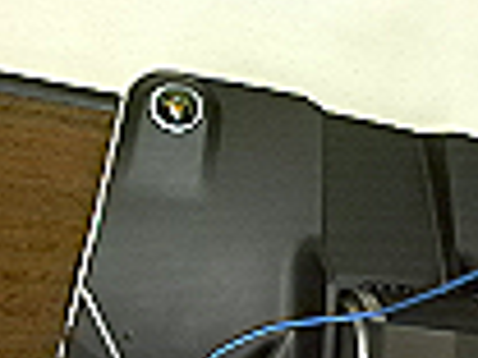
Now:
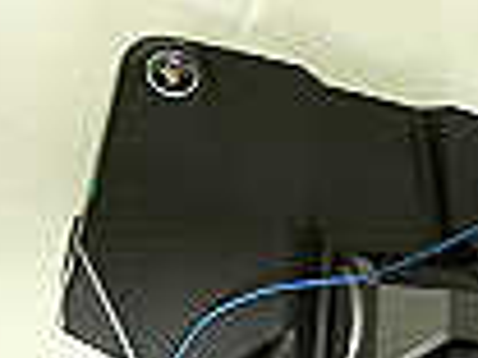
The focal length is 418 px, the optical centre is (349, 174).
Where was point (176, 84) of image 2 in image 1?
[181, 117]
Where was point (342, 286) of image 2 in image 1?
[347, 323]
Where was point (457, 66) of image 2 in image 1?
[458, 85]
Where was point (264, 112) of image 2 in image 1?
[268, 143]
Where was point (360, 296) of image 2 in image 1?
[365, 331]
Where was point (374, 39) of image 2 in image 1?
[376, 59]
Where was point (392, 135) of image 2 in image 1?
[396, 160]
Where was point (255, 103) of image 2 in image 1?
[259, 134]
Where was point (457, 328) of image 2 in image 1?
out of view
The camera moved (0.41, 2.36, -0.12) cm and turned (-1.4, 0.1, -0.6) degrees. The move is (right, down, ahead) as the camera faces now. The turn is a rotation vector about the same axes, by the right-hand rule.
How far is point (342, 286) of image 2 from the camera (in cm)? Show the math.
Same point in image 1: (347, 323)
Lens distortion: small
Corrected for the turn = (347, 323) rotated by (1.4, -0.1, 0.6) degrees = (345, 312)
Parallax in y = 312 − 286 = 26 px
Pixels from centre = 312 − 174 = 138 px
Depth = (focal length × move down − pixels from centre × move ahead) ÷ parallax = (418 × 2.36 − 138 × (-0.12)) ÷ 26 = (986.48 − (-16.56)) ÷ 26 = 1003.04 ÷ 26 = 38.6 cm
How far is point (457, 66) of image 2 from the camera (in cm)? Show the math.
Same point in image 1: (458, 85)
Lens distortion: small
Corrected for the turn = (458, 85) rotated by (1.4, -0.1, 0.6) degrees = (459, 75)
Parallax in y = 75 − 66 = 9 px, too small to triangulate
Depth by eye ≈ 100.6 cm
